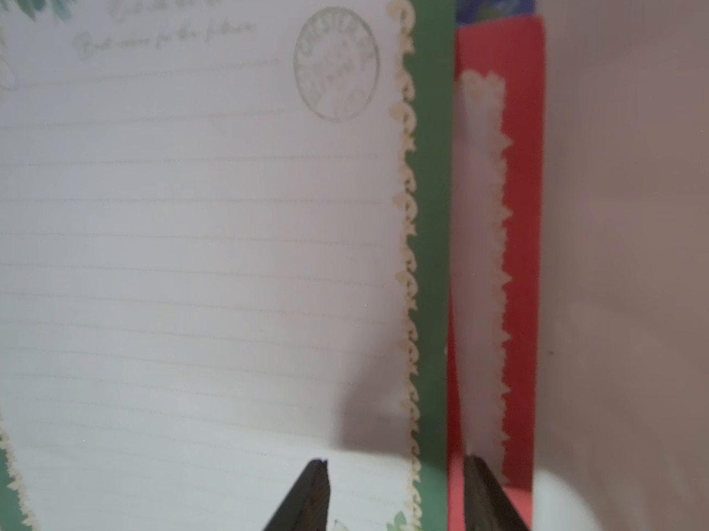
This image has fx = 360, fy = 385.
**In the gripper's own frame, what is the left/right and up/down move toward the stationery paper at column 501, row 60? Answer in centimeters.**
right: 2.0 centimeters, up: 9.1 centimeters

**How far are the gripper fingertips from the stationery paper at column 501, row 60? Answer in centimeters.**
9.6 centimeters

